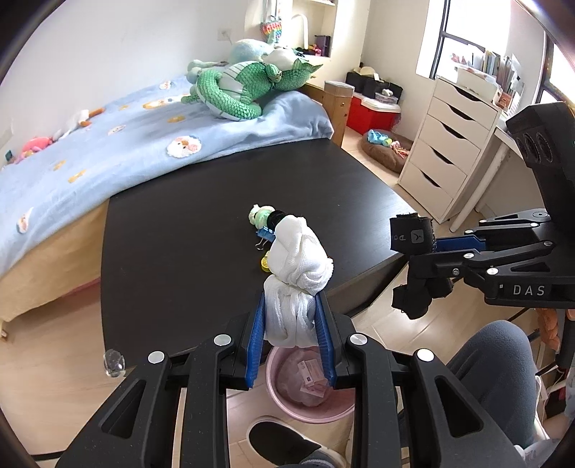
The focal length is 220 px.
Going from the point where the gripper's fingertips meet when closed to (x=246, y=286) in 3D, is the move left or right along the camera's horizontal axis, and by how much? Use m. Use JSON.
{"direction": "left", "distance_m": 0.056}

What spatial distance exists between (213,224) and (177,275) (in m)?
0.104

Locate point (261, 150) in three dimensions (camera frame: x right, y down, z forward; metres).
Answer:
(-0.070, -0.228, 0.503)

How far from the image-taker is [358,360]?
70mm

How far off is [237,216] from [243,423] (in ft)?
1.740

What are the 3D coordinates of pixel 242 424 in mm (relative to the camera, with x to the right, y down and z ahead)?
(-127, 481, 433)

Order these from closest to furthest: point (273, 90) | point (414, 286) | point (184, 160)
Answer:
point (414, 286), point (184, 160), point (273, 90)

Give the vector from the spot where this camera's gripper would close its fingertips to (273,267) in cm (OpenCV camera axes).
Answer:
(-0.8, -2.3, -2.0)

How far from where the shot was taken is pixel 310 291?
0.353ft

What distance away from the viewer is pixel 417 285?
145 millimetres

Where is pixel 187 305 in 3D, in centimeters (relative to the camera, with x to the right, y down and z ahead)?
(-13.1, 7.9, 25.3)

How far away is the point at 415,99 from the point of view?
1.221m

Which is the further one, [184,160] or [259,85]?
[259,85]

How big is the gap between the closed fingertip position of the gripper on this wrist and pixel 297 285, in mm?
29

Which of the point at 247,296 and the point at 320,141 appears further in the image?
the point at 320,141

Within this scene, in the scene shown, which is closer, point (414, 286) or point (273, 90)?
point (414, 286)

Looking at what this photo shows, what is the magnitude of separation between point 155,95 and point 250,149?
968mm

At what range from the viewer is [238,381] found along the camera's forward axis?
0.065 m

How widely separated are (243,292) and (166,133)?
544mm

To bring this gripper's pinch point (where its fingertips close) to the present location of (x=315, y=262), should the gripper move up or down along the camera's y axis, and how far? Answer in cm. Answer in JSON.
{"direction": "up", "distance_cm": 2.6}

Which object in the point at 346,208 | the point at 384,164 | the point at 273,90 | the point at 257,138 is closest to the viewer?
the point at 346,208

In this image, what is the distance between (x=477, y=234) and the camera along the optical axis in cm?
13.0

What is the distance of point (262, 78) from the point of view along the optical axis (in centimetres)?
48.6

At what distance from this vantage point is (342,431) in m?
0.431

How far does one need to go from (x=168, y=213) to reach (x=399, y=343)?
728mm

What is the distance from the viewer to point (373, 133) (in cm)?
127.3

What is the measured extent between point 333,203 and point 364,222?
67 mm
